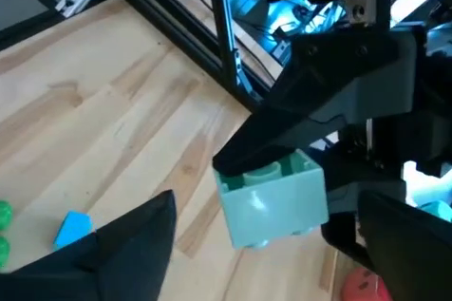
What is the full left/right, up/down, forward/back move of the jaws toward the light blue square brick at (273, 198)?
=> 0.002m to the left; 0.010m up; 0.012m back
